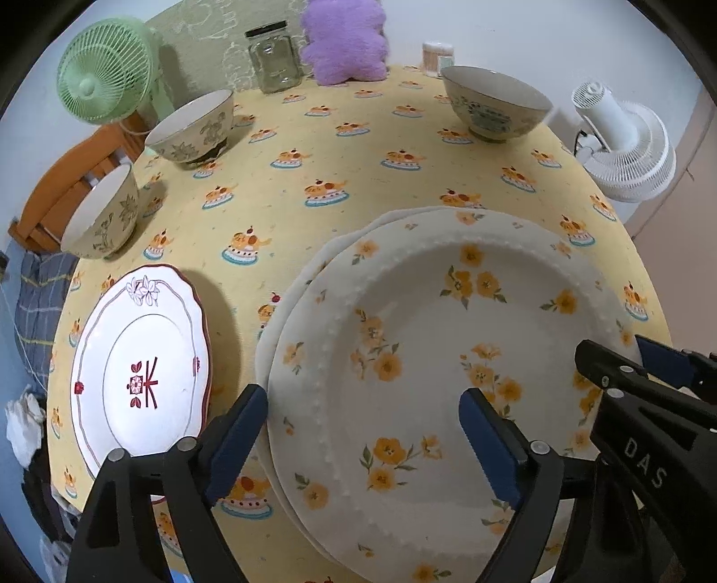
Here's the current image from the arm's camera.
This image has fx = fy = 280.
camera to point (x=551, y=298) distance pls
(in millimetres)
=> 133 mm
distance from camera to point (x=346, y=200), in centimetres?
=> 21.1 cm
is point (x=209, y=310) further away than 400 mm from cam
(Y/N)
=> N
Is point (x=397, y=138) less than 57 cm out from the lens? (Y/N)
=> Y
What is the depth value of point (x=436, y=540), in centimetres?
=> 9.1 cm
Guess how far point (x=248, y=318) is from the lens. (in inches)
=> 6.9 in
